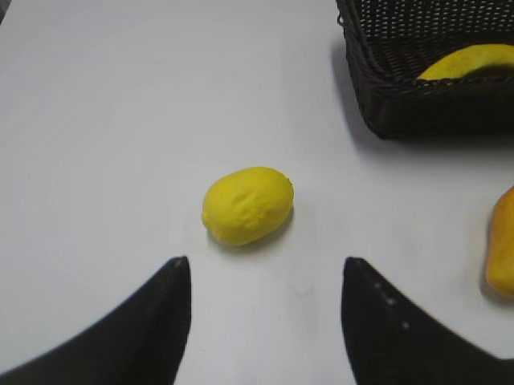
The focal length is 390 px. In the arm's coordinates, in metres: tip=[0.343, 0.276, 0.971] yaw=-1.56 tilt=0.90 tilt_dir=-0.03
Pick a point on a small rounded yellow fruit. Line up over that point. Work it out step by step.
Small rounded yellow fruit: pixel (247, 205)
Going straight down, the gripper lands at: (247, 368)
Gap right in the picture ≈ -0.004 m
Gap up in the picture ≈ 0.115 m
Picture right, in the arm's axes = (cos(yaw), sin(yaw)) = (cos(-1.56), sin(-1.56)) = (0.011, -1.000)
Picture up, in the arm's axes = (-sin(yaw), cos(yaw)) = (1.000, 0.011)
Move = gap right * picture right + gap up * picture up = -0.004 * (0.011, -1.000) + 0.115 * (1.000, 0.011) = (0.115, 0.005) m
Target = tip + move = (0.343, 0.276) + (0.115, 0.005) = (0.458, 0.281) m
Distance to move = sqrt(0.115^2 + 0.005^2) = 0.115 m
Lined up before moving (within 0.02 m)? 0.115 >= 0.02, so no
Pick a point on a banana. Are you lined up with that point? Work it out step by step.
Banana: pixel (469, 62)
Going straight down, the gripper lands at: (247, 368)
Gap right in the picture ≈ 0.220 m
Gap up in the picture ≈ 0.282 m
Picture right, in the arm's axes = (cos(yaw), sin(yaw)) = (cos(-1.56), sin(-1.56)) = (0.011, -1.000)
Picture up, in the arm's axes = (-sin(yaw), cos(yaw)) = (1.000, 0.011)
Move = gap right * picture right + gap up * picture up = 0.220 * (0.011, -1.000) + 0.282 * (1.000, 0.011) = (0.284, -0.217) m
Target = tip + move = (0.343, 0.276) + (0.284, -0.217) = (0.627, 0.059) m
Distance to move = sqrt(0.284^2 + (-0.217)^2) = 0.357 m
Lined up (within 0.02 m)? 0.357 >= 0.02, so no
